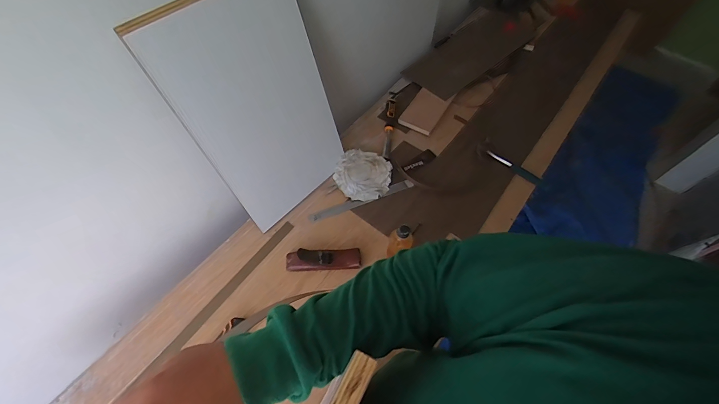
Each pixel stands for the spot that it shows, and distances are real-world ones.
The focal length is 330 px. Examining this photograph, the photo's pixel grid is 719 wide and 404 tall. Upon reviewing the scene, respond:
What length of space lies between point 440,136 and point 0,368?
147.2 cm

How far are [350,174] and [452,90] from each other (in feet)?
1.83

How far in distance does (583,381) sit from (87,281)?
48.09 inches

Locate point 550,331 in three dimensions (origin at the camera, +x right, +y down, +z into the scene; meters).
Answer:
(0.125, 0.085, 0.213)

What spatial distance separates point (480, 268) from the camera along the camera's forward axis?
1.025 ft

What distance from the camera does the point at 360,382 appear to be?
0.26 meters

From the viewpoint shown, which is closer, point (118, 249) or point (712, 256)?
point (118, 249)

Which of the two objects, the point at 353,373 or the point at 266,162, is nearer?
the point at 353,373

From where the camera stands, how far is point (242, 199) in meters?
0.87

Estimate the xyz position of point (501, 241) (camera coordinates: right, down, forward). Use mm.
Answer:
(141, 39, 325)

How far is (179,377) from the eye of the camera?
265 mm

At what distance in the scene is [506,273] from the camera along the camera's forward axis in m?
0.29

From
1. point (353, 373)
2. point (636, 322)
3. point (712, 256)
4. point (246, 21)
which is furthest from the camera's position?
point (712, 256)

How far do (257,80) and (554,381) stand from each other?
32.45 inches

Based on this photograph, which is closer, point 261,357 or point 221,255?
point 261,357

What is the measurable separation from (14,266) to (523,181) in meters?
1.45

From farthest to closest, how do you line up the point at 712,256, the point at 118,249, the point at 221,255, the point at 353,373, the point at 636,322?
the point at 712,256 → the point at 118,249 → the point at 221,255 → the point at 353,373 → the point at 636,322

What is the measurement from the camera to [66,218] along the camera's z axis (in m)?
0.90

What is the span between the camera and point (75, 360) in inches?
39.49

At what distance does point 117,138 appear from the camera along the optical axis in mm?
922

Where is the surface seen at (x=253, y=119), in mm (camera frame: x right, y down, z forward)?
(-273, -213, 842)

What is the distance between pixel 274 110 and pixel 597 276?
2.626 feet

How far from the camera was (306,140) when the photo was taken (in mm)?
933
